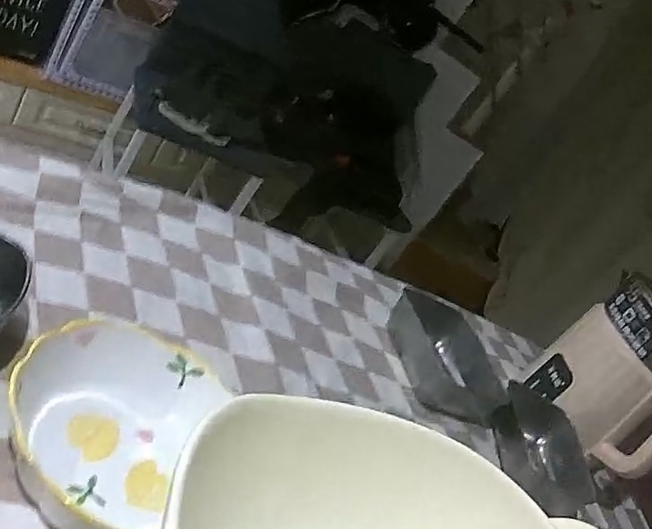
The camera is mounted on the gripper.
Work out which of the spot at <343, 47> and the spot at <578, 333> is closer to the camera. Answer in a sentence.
In the comparison between the spot at <343, 47> and the spot at <578, 333>, the closer to the camera is the spot at <578, 333>.
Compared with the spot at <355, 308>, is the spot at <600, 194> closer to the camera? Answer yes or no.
no
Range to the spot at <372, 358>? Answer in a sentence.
From the look of it, the spot at <372, 358> is 0.65 m from the camera.
